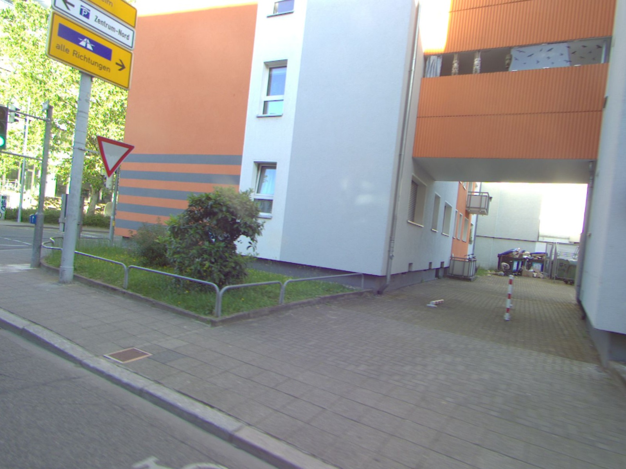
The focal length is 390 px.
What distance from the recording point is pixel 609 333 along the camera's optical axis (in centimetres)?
511

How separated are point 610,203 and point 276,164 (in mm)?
8008

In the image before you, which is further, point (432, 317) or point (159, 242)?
point (159, 242)

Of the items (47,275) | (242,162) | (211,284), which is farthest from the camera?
(242,162)

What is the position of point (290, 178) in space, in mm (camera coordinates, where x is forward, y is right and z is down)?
(10632, -598, -1475)

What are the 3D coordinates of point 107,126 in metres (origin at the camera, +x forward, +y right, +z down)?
(31.66, -16.51, -8.33)

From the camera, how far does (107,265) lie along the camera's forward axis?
812 centimetres

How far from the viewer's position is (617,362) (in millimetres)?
4943

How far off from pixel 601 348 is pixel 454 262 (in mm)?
13366

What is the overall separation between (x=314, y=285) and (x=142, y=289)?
3.45 metres

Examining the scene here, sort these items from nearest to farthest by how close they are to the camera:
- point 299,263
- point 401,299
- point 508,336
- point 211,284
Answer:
point 211,284, point 508,336, point 401,299, point 299,263

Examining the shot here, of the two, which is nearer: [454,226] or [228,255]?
[228,255]

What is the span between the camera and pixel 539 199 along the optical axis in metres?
27.9

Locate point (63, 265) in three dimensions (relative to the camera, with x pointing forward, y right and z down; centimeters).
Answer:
(846, -541, 64)

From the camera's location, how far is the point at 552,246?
90.2 ft

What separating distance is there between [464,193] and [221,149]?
47.9 ft

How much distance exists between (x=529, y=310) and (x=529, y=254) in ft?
61.1

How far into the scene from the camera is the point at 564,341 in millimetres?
6680

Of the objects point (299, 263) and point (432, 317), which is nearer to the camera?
point (432, 317)

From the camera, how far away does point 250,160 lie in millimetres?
11325

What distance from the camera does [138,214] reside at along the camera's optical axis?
13.5 metres

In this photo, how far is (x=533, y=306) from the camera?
35.3ft

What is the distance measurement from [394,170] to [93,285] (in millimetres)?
6883
